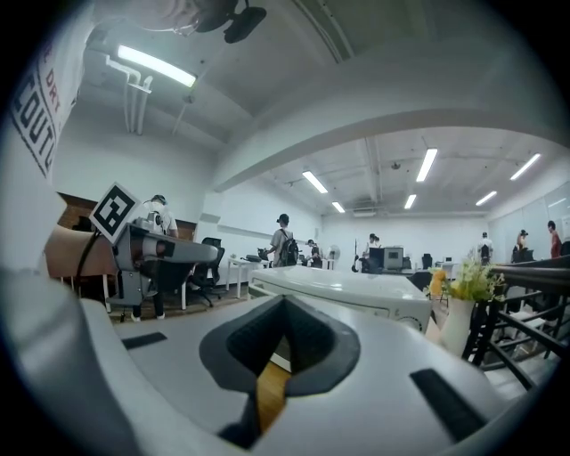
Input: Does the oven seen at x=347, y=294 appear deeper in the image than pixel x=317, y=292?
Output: No
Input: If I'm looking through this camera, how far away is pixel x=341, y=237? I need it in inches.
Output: 214.3 in
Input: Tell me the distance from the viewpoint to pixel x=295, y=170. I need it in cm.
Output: 358.7 cm
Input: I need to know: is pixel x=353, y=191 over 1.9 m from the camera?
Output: Yes
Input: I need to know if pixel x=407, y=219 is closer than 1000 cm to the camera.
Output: Yes
